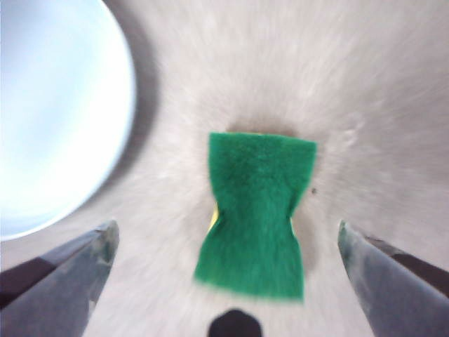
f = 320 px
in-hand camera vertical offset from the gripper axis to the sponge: Up 0.1 in
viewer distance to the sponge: 7.4 in
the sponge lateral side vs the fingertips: Right
